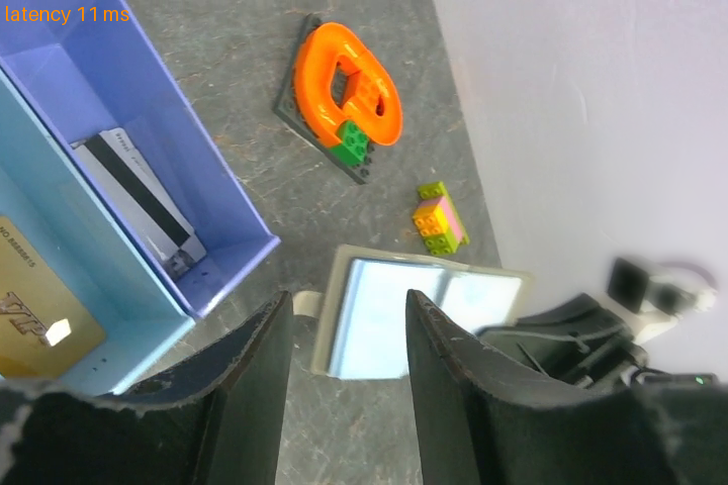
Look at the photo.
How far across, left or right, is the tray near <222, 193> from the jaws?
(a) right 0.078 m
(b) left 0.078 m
b
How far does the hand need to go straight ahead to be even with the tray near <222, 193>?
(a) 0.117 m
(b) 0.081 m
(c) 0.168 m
a
